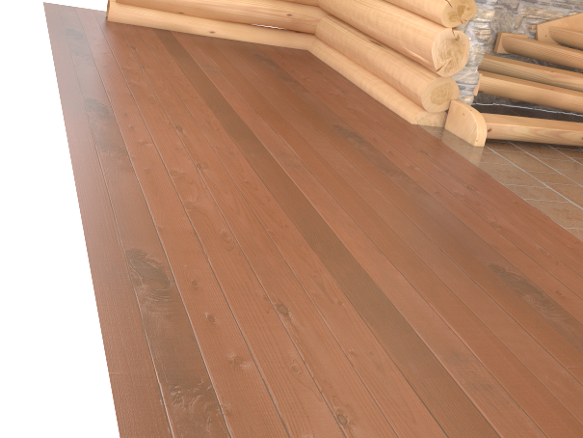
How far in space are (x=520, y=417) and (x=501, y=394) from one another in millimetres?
154

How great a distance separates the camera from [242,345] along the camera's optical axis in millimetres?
3348

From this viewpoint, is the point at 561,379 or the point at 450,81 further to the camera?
the point at 450,81

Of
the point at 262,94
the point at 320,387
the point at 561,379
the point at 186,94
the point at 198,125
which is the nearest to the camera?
the point at 320,387

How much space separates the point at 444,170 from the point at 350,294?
2580 millimetres

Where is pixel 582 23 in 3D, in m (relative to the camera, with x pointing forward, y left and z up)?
(9.07, -3.17, 2.13)

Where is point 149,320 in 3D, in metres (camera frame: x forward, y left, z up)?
(3.41, 0.55, -0.40)

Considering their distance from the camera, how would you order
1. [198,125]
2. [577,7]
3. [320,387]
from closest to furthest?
[320,387], [198,125], [577,7]

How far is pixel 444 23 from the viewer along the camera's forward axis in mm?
7202

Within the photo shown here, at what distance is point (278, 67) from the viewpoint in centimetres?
885

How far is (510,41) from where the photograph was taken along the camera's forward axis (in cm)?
870

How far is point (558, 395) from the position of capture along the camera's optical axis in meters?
3.40

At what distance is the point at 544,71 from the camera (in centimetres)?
829

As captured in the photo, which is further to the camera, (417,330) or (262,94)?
(262,94)

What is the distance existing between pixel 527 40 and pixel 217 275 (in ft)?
19.7

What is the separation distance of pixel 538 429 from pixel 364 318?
36.3 inches

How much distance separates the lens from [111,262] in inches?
151

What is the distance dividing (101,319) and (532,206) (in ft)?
11.3

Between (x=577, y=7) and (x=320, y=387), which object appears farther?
(x=577, y=7)

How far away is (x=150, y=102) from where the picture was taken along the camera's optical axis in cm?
655

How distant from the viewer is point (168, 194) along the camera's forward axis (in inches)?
188

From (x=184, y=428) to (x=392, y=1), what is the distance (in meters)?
6.25

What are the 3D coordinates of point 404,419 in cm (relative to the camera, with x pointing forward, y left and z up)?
(305, -40, -71)
